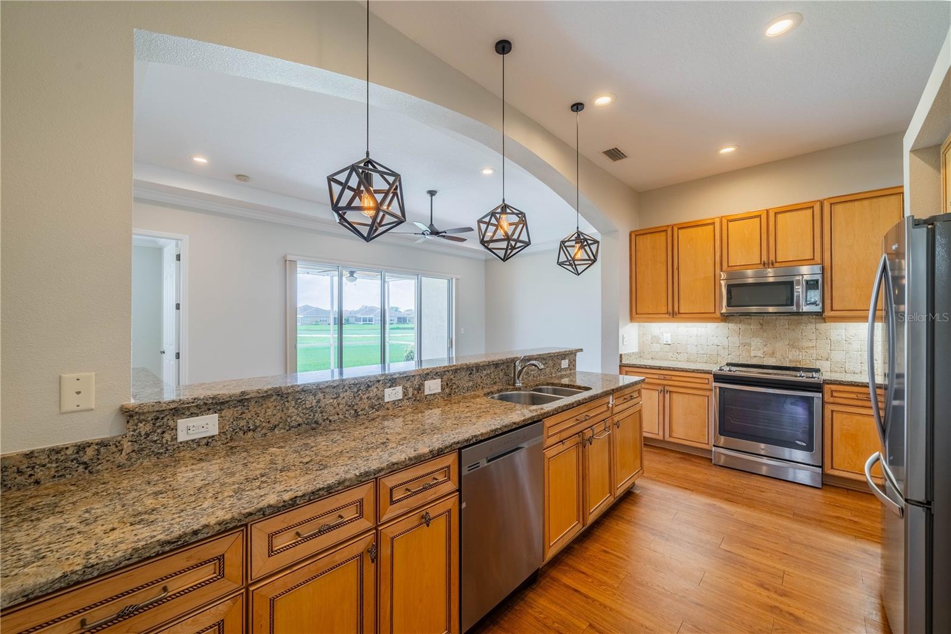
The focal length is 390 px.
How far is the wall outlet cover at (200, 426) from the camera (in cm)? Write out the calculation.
Opposite edges: (176, 431), (218, 424)
True size ~ 16.0 cm
Size in pixels = sqrt((218 - 176)**2 + (431 - 424)**2) = 43 px
Distance from the camera = focal length * true size / size in pixels = 390 * 16.0 / 43 = 145.1 cm
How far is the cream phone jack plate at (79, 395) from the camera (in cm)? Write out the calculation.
Opposite edges: (76, 373), (76, 412)
True size ~ 12.3 cm
Size in pixels = 412 - 373 = 39 px
Distance from the camera = focal length * true size / size in pixels = 390 * 12.3 / 39 = 123.0 cm
